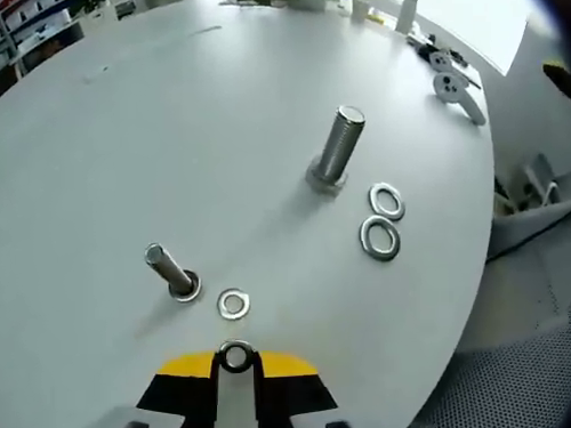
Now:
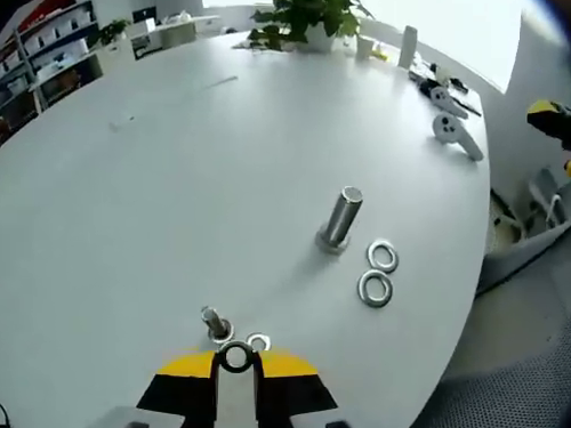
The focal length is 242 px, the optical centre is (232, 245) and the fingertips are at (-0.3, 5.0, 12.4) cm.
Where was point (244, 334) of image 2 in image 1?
[215, 291]
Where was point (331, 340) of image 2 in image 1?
[328, 298]
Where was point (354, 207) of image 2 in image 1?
[355, 130]
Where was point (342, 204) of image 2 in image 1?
[339, 127]
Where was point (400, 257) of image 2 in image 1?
[406, 205]
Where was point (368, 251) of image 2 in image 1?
[370, 194]
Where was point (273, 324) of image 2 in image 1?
[256, 278]
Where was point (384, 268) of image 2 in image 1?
[389, 215]
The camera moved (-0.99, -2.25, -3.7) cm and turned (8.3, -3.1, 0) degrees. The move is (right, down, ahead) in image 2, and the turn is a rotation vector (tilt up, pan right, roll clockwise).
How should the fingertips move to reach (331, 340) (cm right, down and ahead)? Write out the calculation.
Same point in image 1: (328, 298)
Lens distortion: too large to triangulate
Depth ≈ 17.2 cm
Right of the camera ≈ 8.0 cm
Down from the camera ≈ 7.7 cm
From the fingertips = (right, down, depth) − fingertips = (8.0, 7.7, 17.2) − (-0.3, 5.0, 12.4) = (8.3, 2.7, 4.8) cm
Between the fingers? no
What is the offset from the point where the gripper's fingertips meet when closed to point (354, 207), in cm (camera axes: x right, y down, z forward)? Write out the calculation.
Same point in image 1: (355, 130)
Lens distortion: too large to triangulate
Depth ≈ 16.3 cm
Right of the camera ≈ 9.1 cm
Down from the camera ≈ -2.8 cm
From the fingertips = (right, down, depth) − fingertips = (9.1, -2.8, 16.3) − (-0.3, 5.0, 12.4) = (9.4, -7.8, 3.9) cm
Between the fingers? no
